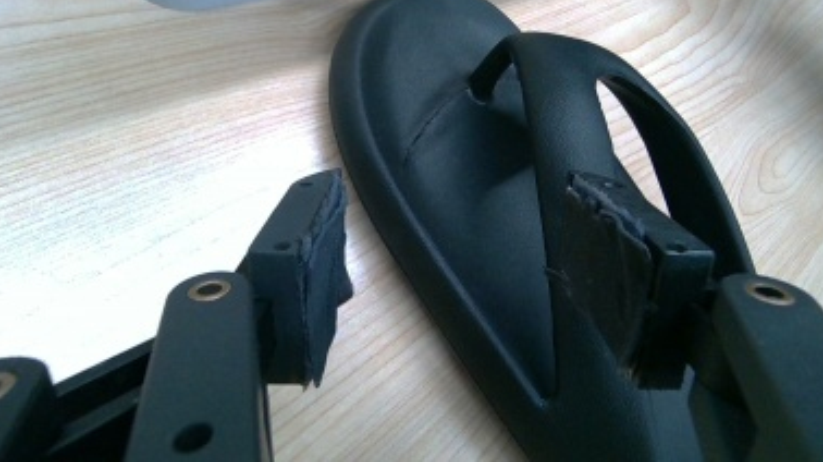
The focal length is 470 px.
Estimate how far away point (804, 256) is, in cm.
26.9
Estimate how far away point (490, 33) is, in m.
0.214
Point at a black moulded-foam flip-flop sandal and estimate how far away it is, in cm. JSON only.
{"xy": [469, 120], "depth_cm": 19.4}
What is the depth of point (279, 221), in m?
0.084
